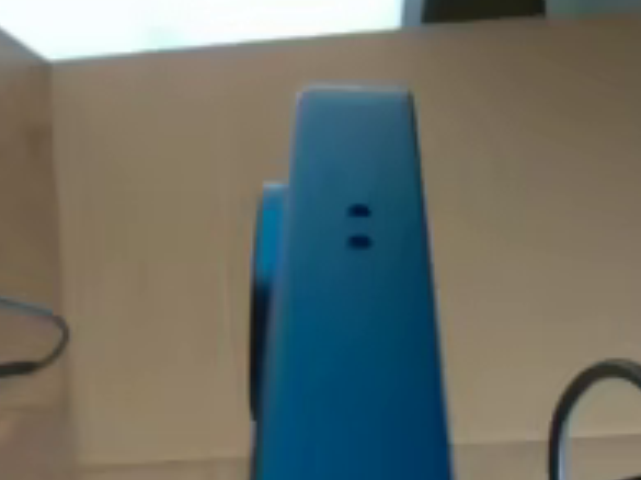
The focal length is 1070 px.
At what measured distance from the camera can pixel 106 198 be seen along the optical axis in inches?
41.91

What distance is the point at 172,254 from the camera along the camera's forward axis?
1.056 meters

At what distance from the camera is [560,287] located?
101.3 centimetres

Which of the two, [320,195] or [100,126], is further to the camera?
[100,126]

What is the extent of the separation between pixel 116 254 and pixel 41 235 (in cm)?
8.3

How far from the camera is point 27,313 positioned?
95.8cm

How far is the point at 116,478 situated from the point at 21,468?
0.174m

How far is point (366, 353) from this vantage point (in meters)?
0.090

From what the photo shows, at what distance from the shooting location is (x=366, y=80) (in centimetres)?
103.8

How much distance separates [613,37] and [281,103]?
31.8 centimetres

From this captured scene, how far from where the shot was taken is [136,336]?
3.475 feet

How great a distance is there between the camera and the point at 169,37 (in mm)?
1029

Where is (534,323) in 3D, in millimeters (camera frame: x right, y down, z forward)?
(204, 81, 1016)

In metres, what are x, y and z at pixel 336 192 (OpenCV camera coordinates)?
(0.002, -0.005, 0.111)

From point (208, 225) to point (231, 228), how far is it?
0.023m

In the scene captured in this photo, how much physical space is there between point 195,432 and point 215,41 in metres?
0.382

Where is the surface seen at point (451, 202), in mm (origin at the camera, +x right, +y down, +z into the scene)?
(125, -34, 1025)

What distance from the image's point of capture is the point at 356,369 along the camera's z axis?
0.089 m

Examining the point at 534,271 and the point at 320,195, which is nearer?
the point at 320,195
